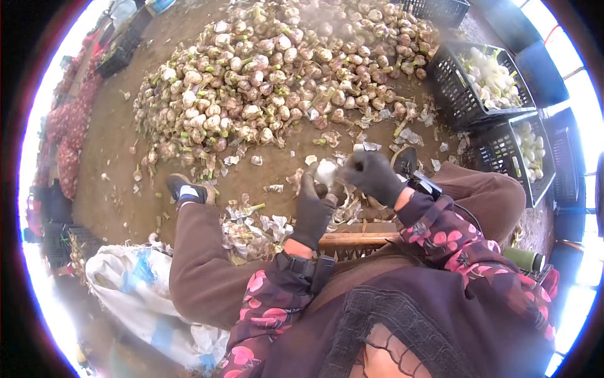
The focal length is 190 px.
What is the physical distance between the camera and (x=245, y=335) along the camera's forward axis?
24.0cm

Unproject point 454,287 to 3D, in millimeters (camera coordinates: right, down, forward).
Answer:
(151, 100, 152)

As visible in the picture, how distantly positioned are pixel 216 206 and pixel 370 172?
54.8 cm

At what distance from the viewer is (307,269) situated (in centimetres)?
32.5

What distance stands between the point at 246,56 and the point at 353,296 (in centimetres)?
75.6

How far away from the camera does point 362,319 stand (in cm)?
18.5

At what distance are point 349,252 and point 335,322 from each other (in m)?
0.294

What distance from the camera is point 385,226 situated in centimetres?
60.3

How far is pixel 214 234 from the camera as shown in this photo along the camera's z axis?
49.4cm

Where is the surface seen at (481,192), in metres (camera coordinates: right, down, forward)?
(0.369, -0.006, 0.315)

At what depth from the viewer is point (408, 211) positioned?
1.036 ft

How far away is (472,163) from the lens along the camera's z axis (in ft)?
2.029

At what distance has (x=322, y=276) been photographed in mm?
325

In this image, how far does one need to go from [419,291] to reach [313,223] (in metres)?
0.204

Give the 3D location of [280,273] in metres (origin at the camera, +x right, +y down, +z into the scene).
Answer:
(-0.059, 0.131, 0.303)

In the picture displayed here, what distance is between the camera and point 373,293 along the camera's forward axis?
19.9 cm

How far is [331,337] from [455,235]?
260mm
